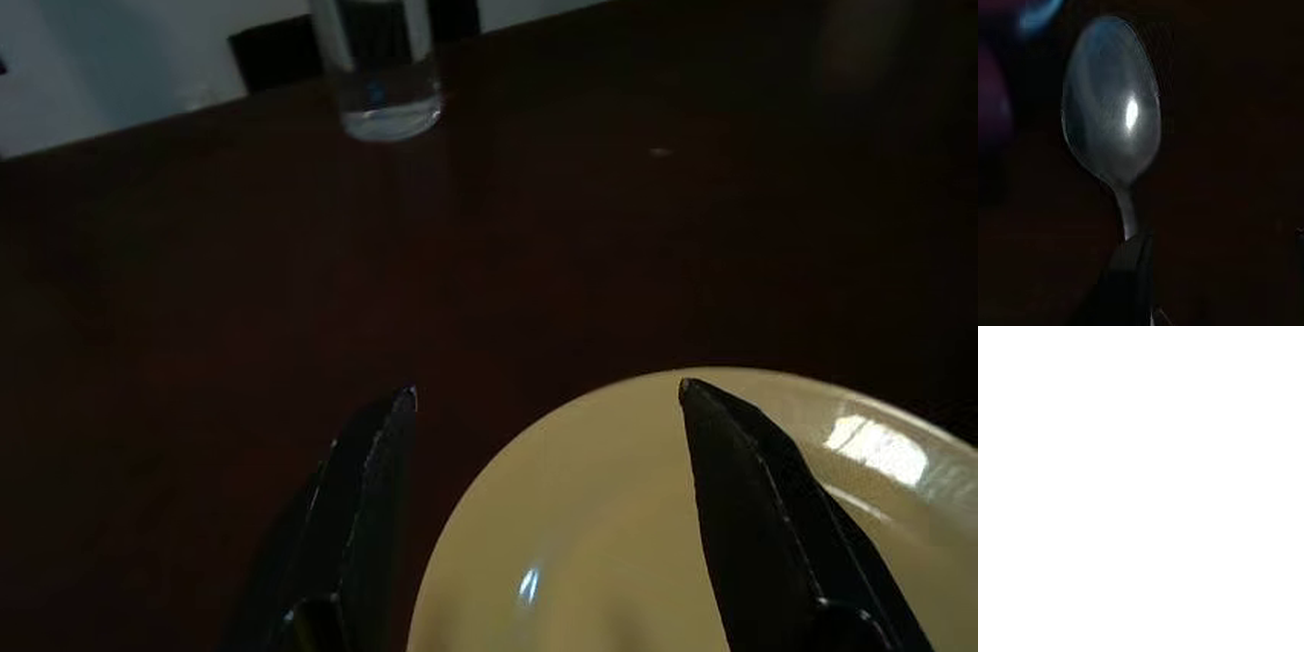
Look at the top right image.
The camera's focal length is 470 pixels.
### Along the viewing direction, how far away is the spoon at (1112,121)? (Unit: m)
It's 0.18 metres away.

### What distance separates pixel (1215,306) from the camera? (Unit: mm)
The camera is 177 millimetres from pixel (1215,306).

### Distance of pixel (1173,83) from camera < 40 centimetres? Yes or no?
Yes.

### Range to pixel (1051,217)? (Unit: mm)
About 170 millimetres.

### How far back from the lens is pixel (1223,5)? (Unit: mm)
It's 269 millimetres away.

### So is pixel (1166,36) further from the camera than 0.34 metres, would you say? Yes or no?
No.

